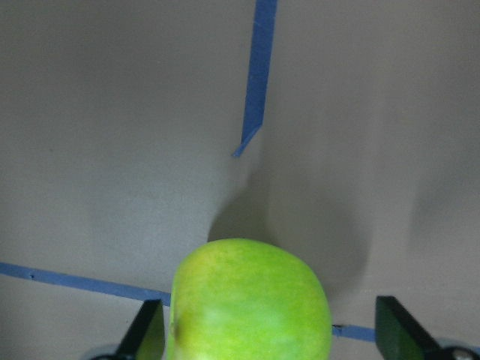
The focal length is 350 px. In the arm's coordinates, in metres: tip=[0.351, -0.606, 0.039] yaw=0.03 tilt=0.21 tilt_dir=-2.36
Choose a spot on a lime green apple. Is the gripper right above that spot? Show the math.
Lime green apple: at (249, 301)
Where the gripper would land: (267, 305)
Error right in the image: about -0.009 m
Error up in the image: about 0.001 m
Image right, in the arm's axes = (cos(yaw), sin(yaw)) = (cos(0.03), sin(0.03)) = (1.000, 0.030)
Image up, in the arm's axes = (-sin(yaw), cos(yaw)) = (-0.030, 1.000)
Move = error right * image right + error up * image up = -0.009 * (1.000, 0.030) + 0.001 * (-0.030, 1.000) = (-0.009, 0.001) m
New position = tip + move = (0.351, -0.606) + (-0.009, 0.001) = (0.342, -0.605) m
Distance to move = sqrt((-0.009)^2 + 0.001^2) = 0.009 m
Lined up (within 0.02 m)? 0.009 < 0.02, so yes
